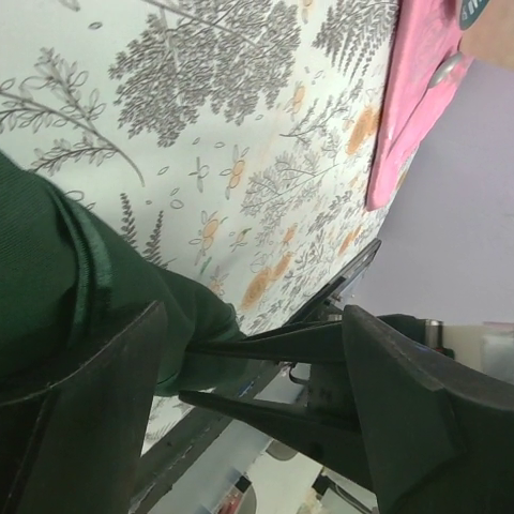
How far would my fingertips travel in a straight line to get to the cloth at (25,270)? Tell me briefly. Distance from the fingertips to the cloth at (25,270): 3.0 inches.
